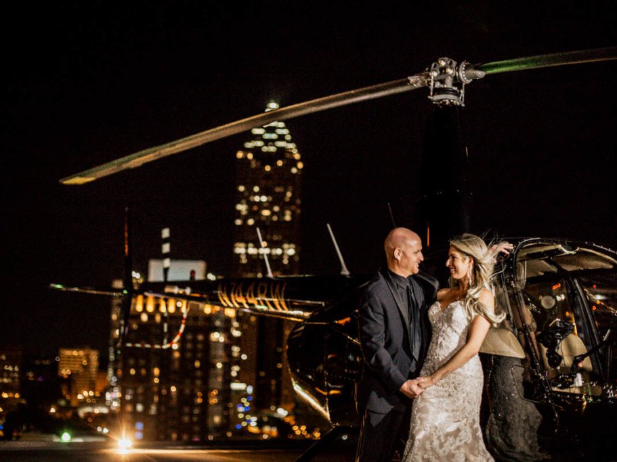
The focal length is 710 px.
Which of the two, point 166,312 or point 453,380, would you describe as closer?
point 453,380

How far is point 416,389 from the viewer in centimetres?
389

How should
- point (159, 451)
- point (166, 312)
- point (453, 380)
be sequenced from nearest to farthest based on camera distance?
point (453, 380) < point (159, 451) < point (166, 312)

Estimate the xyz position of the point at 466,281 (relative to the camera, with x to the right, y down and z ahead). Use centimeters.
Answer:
(89, 28, 400)

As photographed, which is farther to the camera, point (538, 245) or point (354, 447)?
point (354, 447)

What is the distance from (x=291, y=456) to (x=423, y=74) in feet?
13.5

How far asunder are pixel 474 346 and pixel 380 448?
82 cm

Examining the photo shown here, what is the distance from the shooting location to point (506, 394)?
13.8ft

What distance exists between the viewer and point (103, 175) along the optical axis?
331 inches

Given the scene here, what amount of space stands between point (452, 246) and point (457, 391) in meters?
0.80

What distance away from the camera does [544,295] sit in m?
5.28

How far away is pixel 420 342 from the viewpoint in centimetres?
417

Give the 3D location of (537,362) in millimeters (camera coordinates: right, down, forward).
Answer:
(1367, 785, 4251)

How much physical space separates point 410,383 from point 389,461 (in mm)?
552

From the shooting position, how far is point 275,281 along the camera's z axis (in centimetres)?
800

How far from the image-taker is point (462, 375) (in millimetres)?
3885

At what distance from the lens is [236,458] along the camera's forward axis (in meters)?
7.16

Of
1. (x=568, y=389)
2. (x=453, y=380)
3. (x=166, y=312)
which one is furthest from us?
(x=166, y=312)

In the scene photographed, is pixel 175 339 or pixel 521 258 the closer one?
pixel 521 258

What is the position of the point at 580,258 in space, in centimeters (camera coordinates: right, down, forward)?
(196, 20, 513)

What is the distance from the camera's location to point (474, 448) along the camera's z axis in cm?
388

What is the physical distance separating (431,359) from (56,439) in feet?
27.1

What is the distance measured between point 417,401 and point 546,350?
1.26 meters
